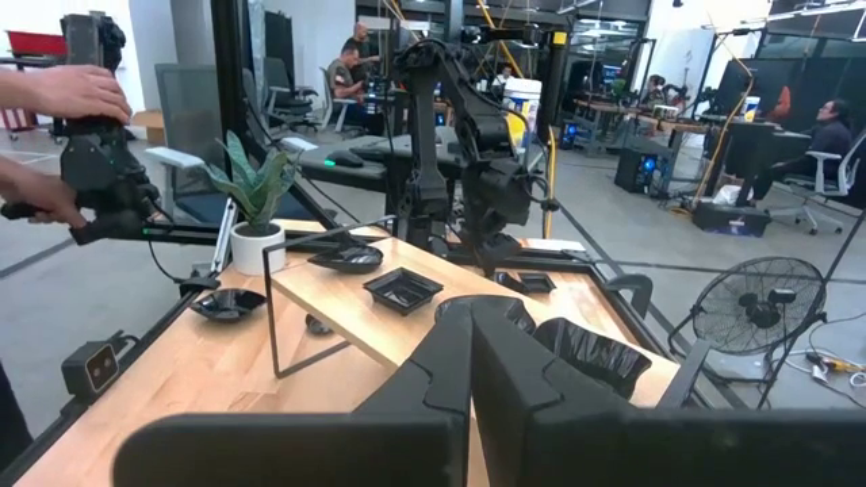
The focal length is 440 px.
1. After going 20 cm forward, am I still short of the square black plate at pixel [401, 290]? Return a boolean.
true
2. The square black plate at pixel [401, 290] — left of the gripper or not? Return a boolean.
true
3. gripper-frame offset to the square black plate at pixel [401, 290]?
left 4.1 cm, down 14.7 cm, forward 31.6 cm
